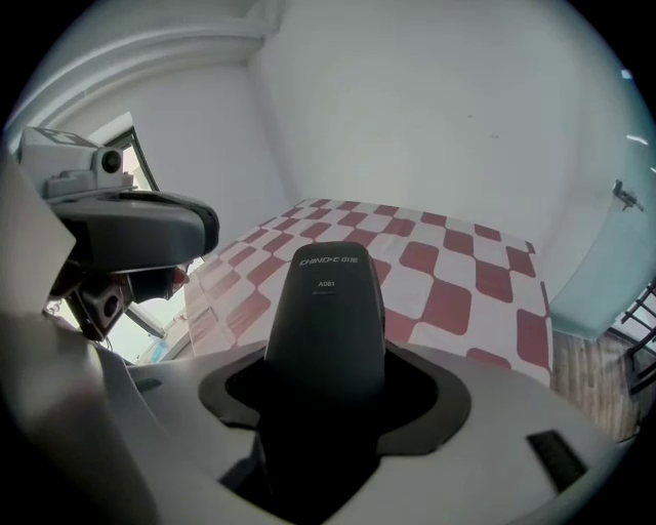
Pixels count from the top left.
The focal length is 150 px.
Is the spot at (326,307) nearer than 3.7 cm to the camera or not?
nope

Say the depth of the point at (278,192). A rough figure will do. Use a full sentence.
From the viewpoint of this photo, the point at (278,192) is 147 cm away.

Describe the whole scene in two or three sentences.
A fisheye view looks past grey and black robot parts, including a dark piece labelled A081, toward a surface with a red and white checkered pattern. Plain pale walls rise behind it, with a bright window on the left. On the right are a bluish glass-like panel with a metal handle, a wood-look floor and part of a dark slatted object.

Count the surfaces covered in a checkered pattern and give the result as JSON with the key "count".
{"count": 1}

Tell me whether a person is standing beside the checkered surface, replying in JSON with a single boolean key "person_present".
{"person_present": false}

